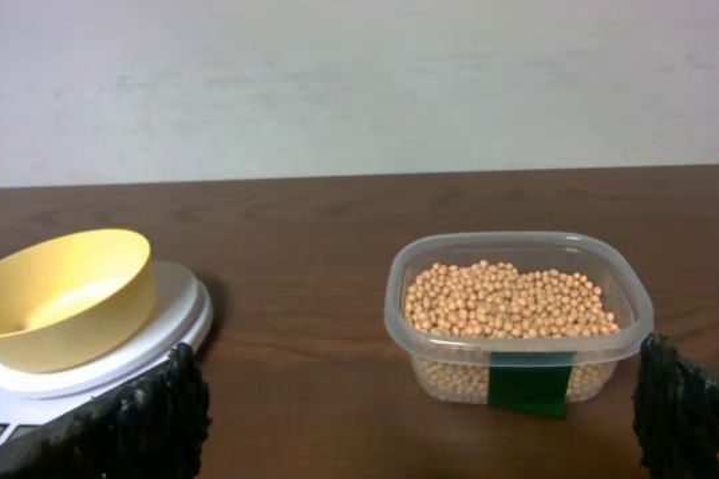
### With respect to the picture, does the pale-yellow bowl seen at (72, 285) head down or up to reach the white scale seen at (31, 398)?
down

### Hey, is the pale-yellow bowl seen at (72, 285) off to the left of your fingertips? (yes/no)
yes

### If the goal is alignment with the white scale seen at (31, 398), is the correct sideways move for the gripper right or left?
left

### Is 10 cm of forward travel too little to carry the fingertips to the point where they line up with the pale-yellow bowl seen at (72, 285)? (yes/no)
yes

